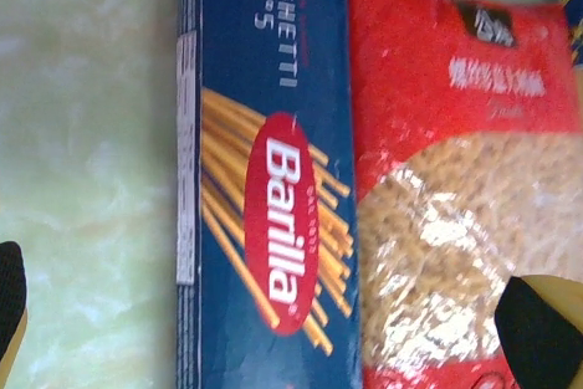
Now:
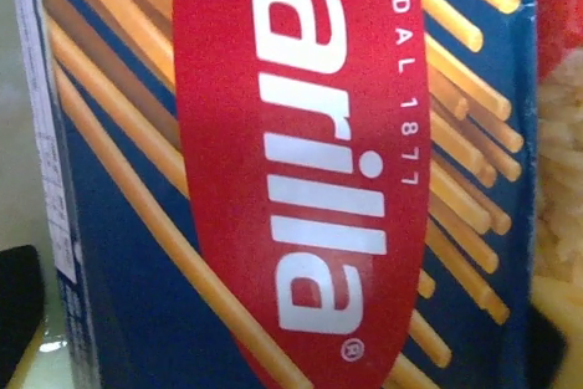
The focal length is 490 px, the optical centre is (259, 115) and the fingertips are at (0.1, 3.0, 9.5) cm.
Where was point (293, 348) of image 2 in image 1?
[273, 306]
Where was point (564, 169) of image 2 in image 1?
[367, 241]
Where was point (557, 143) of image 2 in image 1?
[364, 231]
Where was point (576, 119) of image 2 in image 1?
[369, 222]
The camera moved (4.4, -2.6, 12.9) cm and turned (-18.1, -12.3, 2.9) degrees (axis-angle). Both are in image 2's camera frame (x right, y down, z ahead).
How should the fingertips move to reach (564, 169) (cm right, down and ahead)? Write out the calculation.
Same point in image 1: (367, 241)
Lens distortion: small
With the camera's turn undone = (367, 241) rotated by (18.1, 12.3, -2.9) degrees = (483, 78)
Parallax in y = 78 - 169 = -91 px
Pixels from centre = 78 - 115 = -37 px
Depth = (focal length · move down - pixels from centre · move ahead) / parallax = (490 · (-2.6) - (-37) · 12.9) / (-91) = (-1274 - (-477.3)) / (-91) = -796.7 / (-91) = 8.8 cm
Right of the camera = (x - centre x) · depth / focal length = (564 - 259) · 8.8 / 490 = 5.5 cm
Down from the camera = (y - centre y) · depth / focal length = (169 - 115) · 8.8 / 490 = 1.0 cm
From the fingertips = (right, down, depth) - fingertips = (5.5, 1.0, 8.8) - (0.1, 3.0, 9.5) = (5.4, -2.0, -0.7) cm
Between the fingers? no
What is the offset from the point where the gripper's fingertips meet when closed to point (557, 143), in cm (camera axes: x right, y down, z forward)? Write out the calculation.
Same point in image 1: (364, 231)
Lens distortion: small
With the camera's turn undone = (364, 231) rotated by (18.1, 12.3, -2.9) degrees = (480, 68)
Parallax in x = 480 - 557 = -77 px
Pixels from centre = 480 - 259 = 221 px
Depth = (focal length · move right - pixels from centre · move ahead) / parallax = (490 · 4.4 - 221 · 12.9) / (-77) = (2156 - 2850.9) / (-77) = -694.9 / (-77) = 9.0 cm
Right of the camera = (x - centre x) · depth / focal length = (557 - 259) · 9.0 / 490 = 5.5 cm
Down from the camera = (y - centre y) · depth / focal length = (143 - 115) · 9.0 / 490 = 0.5 cm
From the fingertips = (right, down, depth) - fingertips = (5.5, 0.5, 9.0) - (0.1, 3.0, 9.5) = (5.4, -2.5, -0.5) cm
Between the fingers? no
